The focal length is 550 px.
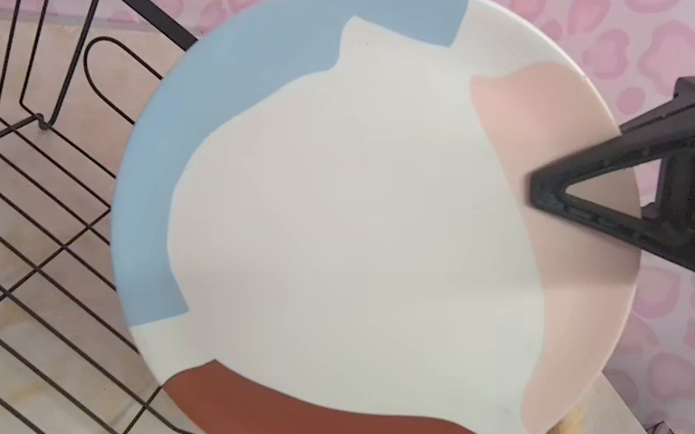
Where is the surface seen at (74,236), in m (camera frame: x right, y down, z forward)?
(-0.218, 0.014, 0.434)

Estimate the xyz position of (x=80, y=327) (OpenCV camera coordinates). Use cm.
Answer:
(-19.7, 7.5, 40.0)

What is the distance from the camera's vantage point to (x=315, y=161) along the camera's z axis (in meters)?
0.252

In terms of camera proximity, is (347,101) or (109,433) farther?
(109,433)

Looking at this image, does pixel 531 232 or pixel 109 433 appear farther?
pixel 109 433

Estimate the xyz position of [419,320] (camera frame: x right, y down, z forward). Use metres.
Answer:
(0.036, 0.049, 0.279)

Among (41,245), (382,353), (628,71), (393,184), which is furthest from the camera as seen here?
(628,71)

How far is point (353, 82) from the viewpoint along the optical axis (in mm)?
239

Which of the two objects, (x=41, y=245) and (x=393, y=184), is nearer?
(x=393, y=184)

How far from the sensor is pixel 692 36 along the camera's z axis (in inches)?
27.33

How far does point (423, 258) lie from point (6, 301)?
302 millimetres

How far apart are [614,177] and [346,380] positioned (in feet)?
0.533

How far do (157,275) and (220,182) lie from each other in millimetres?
58

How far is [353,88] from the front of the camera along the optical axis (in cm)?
23.9

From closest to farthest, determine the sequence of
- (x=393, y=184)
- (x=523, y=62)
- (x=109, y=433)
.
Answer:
(x=523, y=62), (x=393, y=184), (x=109, y=433)

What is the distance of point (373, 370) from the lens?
29.0 cm

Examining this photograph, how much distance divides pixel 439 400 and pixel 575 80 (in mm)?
165

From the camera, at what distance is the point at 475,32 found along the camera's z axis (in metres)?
0.227

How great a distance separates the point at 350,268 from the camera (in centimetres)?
27.0

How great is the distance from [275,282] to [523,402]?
0.143 meters

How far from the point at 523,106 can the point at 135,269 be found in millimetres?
198

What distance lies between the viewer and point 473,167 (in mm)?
250

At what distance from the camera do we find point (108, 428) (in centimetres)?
36.9
